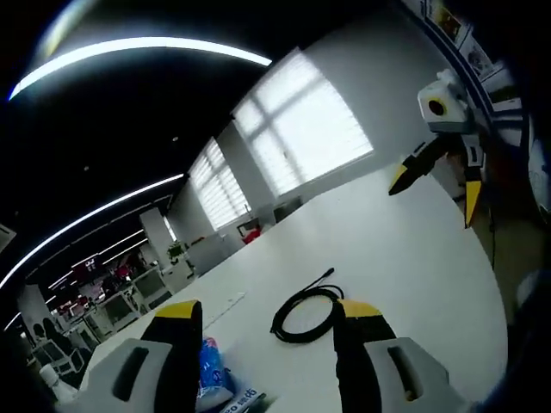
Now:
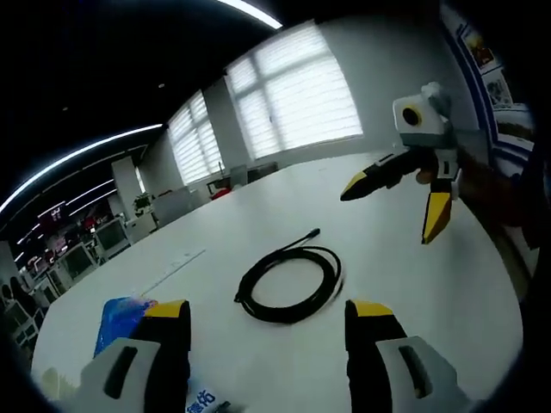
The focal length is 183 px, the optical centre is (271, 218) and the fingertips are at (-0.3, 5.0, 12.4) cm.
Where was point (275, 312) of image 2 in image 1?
[299, 336]
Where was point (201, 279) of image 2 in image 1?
[243, 319]
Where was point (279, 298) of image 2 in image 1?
[301, 326]
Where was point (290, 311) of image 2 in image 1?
[310, 334]
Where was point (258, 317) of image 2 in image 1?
[287, 341]
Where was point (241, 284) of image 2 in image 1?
[274, 320]
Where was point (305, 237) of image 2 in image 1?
[321, 277]
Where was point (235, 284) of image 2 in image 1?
[270, 320]
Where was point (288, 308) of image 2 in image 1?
[308, 332]
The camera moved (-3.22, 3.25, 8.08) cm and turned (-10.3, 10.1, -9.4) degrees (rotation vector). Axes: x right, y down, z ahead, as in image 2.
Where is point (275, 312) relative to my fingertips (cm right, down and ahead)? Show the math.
In image 1: (299, 336)
Lens distortion: too large to triangulate
Estimated depth: about 17.5 cm
Right of the camera: about 0.4 cm
Down from the camera: about 9.9 cm
From the fingertips = (right, down, depth) - fingertips = (0.4, 9.9, 17.5) - (-0.3, 5.0, 12.4) = (0.7, 4.9, 5.1) cm
Between the fingers? no
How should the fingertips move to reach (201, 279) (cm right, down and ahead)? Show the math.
In image 1: (243, 319)
Lens distortion: too large to triangulate
Estimated depth: about 29.3 cm
Right of the camera: about -12.3 cm
Down from the camera: about 10.6 cm
From the fingertips = (right, down, depth) - fingertips = (-12.3, 10.6, 29.3) - (-0.3, 5.0, 12.4) = (-12.0, 5.6, 16.9) cm
Between the fingers? no
